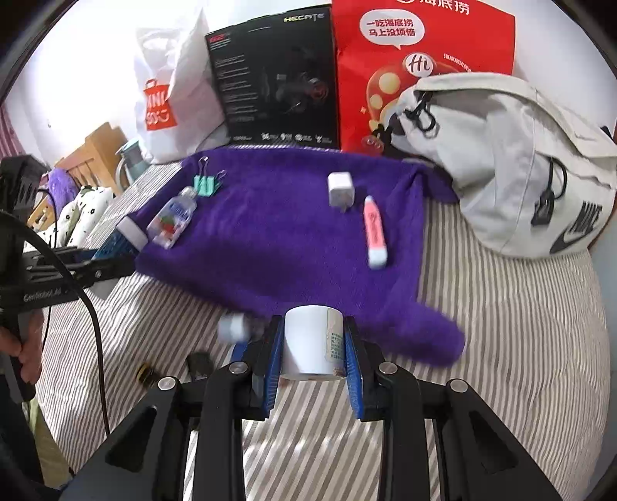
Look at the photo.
Q: Say how far the spot at pixel x=213, y=326 is from the grey backpack near x=501, y=162. (Unit: inches) Digits only.
A: 11.4
Q: Which is at less depth: the grey backpack near x=501, y=162 or the white jar near x=310, y=345?
A: white jar
Q: Given 8 inches, is the spot at pixel x=140, y=109 nearer the camera than that?
A: no
